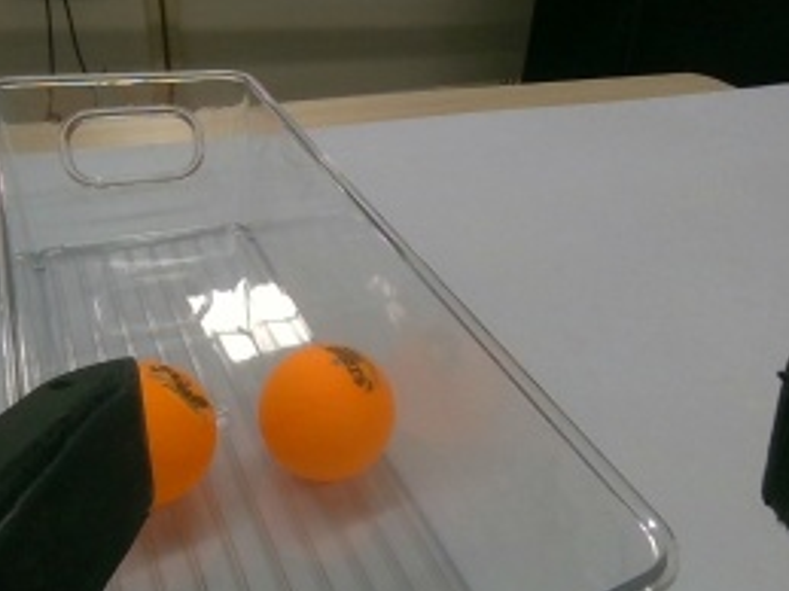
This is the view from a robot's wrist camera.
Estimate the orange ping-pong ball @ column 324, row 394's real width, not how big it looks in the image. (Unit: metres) About 0.038 m, judging by the image.
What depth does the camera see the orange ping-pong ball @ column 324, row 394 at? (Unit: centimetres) Its depth is about 18.2 cm.
